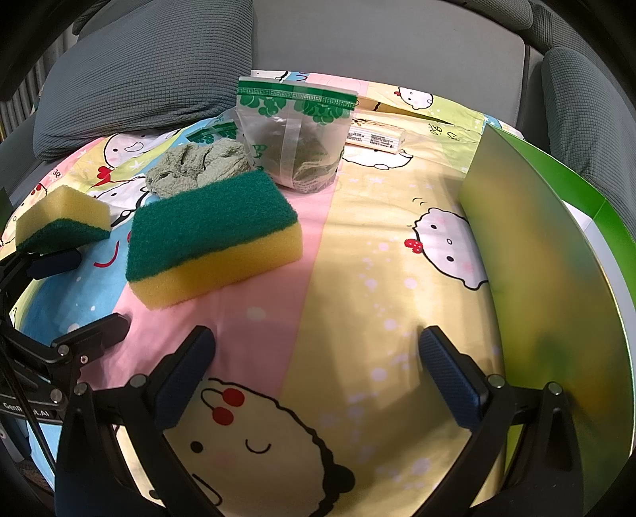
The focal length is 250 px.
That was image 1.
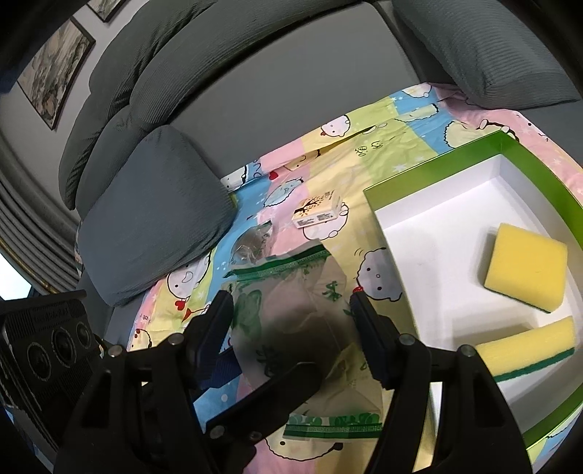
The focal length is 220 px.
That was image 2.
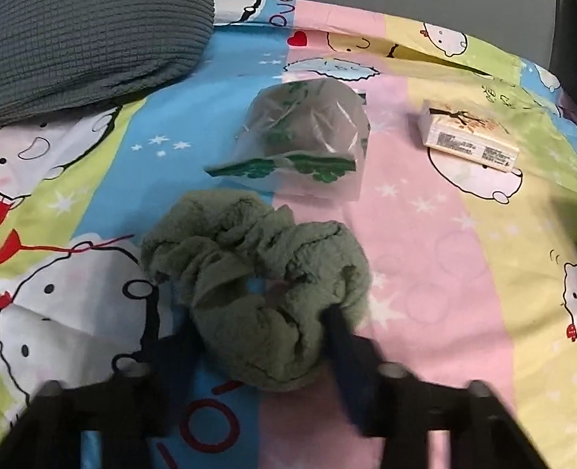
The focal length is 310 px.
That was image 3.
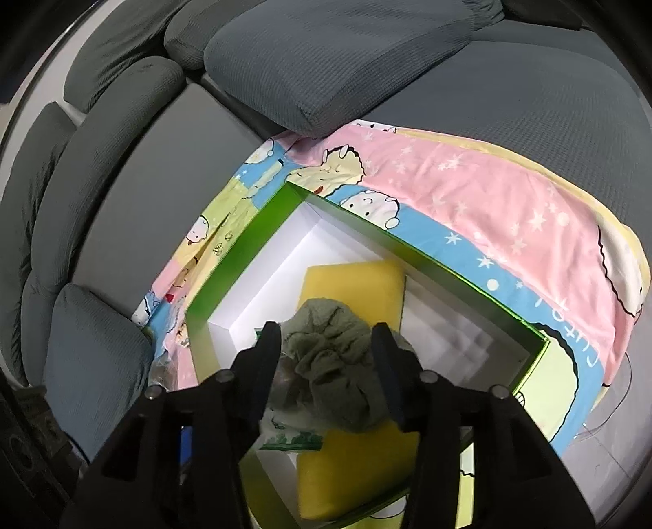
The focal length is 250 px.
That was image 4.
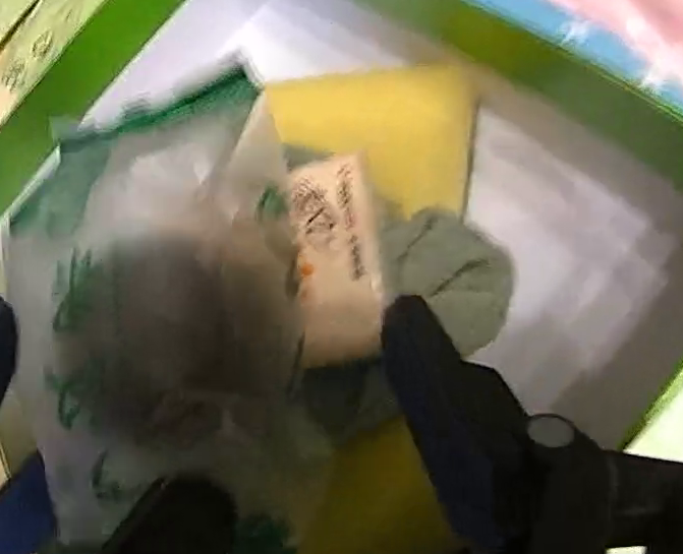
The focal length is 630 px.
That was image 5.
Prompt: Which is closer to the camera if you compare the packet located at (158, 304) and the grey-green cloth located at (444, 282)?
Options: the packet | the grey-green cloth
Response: the packet

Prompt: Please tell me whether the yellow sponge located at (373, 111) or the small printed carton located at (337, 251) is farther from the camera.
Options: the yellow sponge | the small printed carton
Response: the yellow sponge

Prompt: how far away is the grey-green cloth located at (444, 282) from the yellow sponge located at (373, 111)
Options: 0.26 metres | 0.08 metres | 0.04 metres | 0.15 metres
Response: 0.08 metres

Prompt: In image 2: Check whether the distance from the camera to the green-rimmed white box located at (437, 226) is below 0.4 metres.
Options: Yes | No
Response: Yes

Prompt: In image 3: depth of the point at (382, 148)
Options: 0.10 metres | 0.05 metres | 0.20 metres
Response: 0.20 metres

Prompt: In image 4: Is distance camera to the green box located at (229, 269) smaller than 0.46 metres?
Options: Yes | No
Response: Yes

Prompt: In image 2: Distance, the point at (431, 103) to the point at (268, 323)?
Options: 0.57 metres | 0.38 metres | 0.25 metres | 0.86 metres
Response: 0.57 metres

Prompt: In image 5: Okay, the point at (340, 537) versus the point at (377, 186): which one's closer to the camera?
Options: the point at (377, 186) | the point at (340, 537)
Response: the point at (340, 537)

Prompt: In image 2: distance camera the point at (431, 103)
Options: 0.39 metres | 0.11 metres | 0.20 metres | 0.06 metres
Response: 0.39 metres

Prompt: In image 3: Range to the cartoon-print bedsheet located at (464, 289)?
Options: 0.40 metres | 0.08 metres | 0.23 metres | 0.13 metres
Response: 0.13 metres

